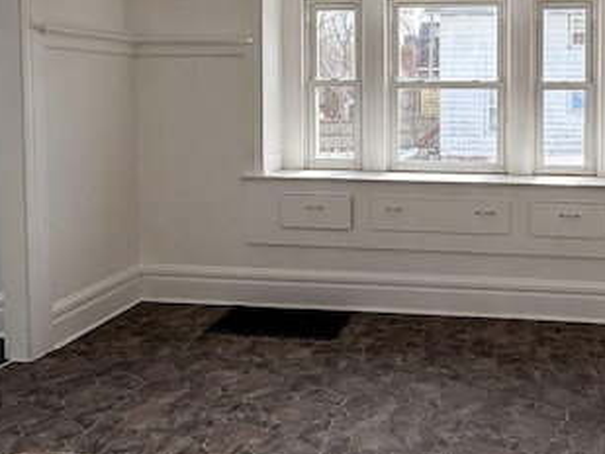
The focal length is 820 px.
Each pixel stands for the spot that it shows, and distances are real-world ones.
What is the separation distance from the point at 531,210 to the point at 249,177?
6.06 ft

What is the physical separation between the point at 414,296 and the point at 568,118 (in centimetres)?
159

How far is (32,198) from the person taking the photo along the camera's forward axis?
4.36 m

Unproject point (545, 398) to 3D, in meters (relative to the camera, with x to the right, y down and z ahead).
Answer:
(1.15, 0.81, 3.90)

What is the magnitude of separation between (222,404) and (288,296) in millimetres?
1784

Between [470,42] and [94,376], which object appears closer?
[94,376]

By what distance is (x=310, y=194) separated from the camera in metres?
5.46

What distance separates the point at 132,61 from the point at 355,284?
2.13 meters

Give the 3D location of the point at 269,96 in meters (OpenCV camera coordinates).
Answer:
(-0.23, -0.89, 5.56)

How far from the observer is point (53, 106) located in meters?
4.54

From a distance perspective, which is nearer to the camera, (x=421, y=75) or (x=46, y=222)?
(x=46, y=222)

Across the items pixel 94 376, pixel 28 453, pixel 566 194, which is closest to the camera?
pixel 28 453

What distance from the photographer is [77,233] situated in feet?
16.0

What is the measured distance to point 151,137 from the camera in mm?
5589

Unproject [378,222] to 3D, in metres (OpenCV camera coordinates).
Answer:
(0.51, -0.03, 5.43)

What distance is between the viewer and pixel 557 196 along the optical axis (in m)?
5.15

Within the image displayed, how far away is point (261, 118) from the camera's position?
5.44 m

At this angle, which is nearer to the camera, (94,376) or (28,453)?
(28,453)

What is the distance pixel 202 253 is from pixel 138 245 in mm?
458

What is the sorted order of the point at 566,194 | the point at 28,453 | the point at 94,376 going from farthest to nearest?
the point at 566,194 → the point at 94,376 → the point at 28,453

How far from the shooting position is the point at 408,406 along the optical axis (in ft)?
12.5

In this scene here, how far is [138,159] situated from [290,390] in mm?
2296

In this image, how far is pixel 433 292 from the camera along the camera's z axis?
212 inches
